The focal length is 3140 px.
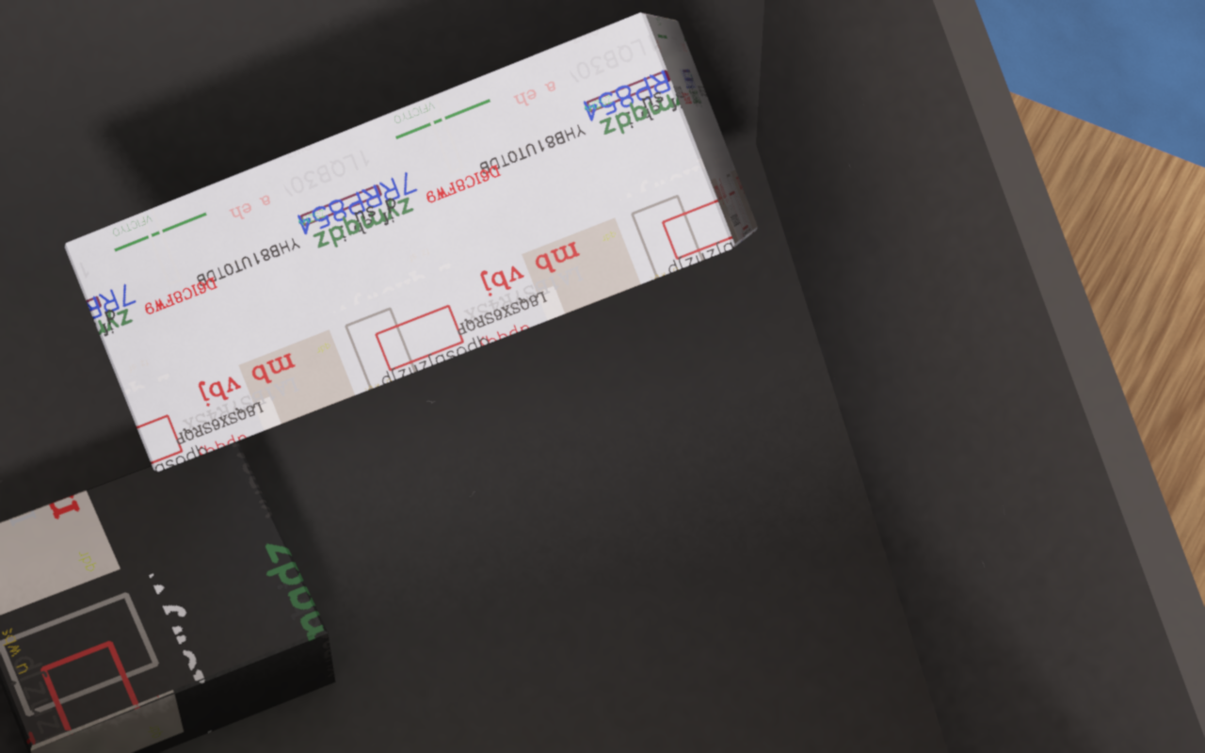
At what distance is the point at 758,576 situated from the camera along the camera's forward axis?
88.5 centimetres

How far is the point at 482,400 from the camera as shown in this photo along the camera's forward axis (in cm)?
91.8

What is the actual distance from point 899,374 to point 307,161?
166 mm

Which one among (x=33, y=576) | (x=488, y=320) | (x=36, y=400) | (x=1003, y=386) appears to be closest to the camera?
(x=1003, y=386)

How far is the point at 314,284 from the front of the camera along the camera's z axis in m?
0.790

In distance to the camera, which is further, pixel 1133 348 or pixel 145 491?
pixel 1133 348

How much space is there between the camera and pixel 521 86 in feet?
2.558

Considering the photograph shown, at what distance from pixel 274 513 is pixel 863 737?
0.180 meters

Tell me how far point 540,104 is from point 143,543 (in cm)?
17.6

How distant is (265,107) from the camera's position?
2.974 feet

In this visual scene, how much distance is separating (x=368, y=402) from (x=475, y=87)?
16.3 cm

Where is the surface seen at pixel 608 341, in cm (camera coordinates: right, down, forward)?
(0.2, -1.0, 93.0)

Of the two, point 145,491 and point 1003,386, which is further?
point 145,491

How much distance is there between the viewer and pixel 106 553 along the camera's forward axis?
0.855m

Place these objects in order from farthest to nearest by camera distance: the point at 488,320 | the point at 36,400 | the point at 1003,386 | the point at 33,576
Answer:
1. the point at 36,400
2. the point at 33,576
3. the point at 488,320
4. the point at 1003,386

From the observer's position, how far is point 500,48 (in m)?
0.908

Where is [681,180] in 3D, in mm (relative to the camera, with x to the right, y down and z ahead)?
(19, -49, 777)

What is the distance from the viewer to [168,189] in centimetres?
92.7

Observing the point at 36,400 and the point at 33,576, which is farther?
the point at 36,400

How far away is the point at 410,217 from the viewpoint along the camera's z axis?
0.786 metres

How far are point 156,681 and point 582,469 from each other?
0.473ft

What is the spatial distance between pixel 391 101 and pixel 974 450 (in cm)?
24.0

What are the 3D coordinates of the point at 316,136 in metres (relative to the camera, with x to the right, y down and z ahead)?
(-0.084, -0.071, 0.923)
